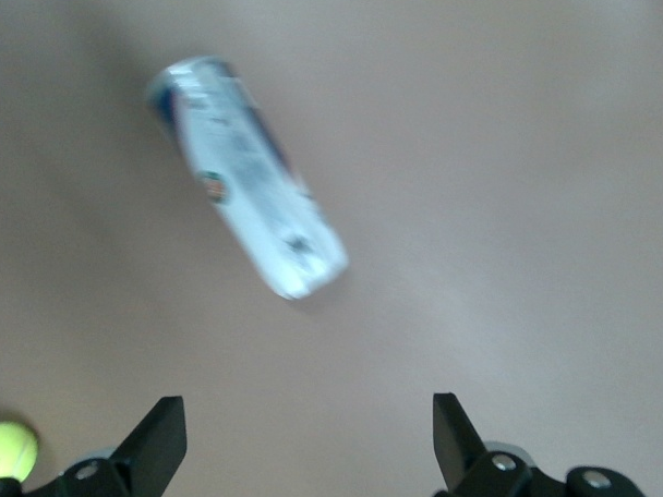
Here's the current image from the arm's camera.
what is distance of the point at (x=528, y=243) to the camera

0.415 metres

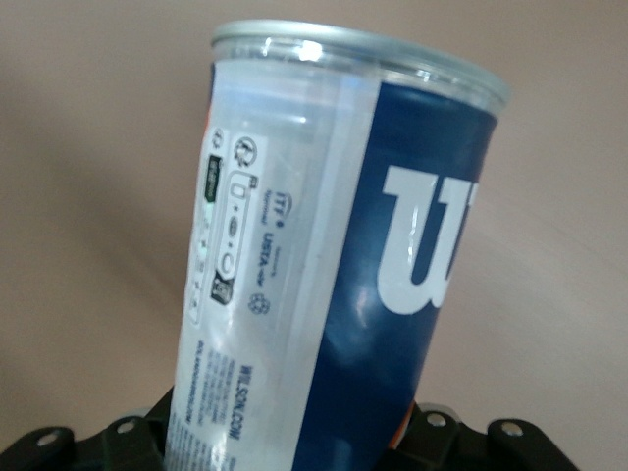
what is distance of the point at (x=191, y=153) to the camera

0.289 metres

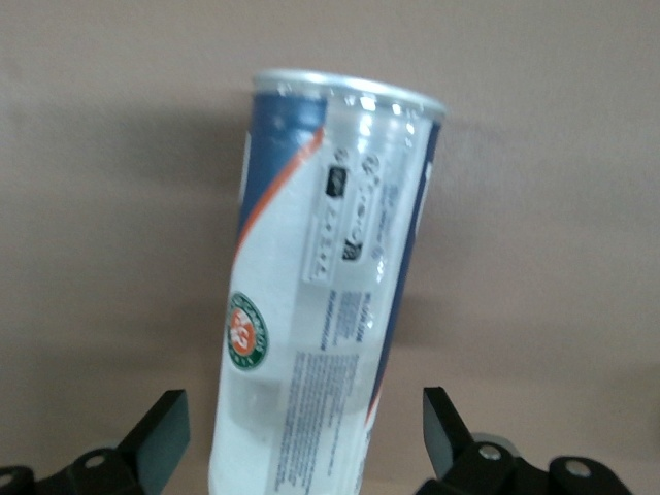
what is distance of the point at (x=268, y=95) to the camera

0.129 metres

